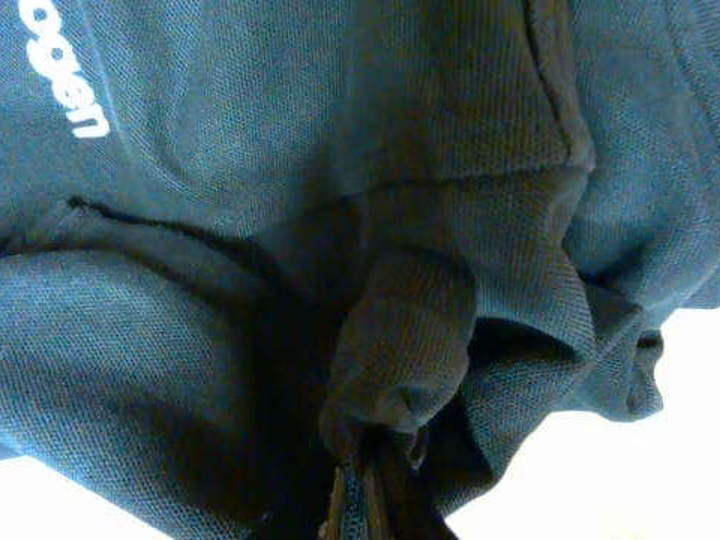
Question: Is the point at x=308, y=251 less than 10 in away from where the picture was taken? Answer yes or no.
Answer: Yes

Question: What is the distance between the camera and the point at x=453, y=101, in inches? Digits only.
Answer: 3.9

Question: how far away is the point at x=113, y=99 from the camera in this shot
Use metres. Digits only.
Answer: 0.120

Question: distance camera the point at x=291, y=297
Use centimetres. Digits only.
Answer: 13.4

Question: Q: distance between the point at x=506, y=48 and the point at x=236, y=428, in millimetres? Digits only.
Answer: 102

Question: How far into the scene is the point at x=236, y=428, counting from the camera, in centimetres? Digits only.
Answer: 11.5

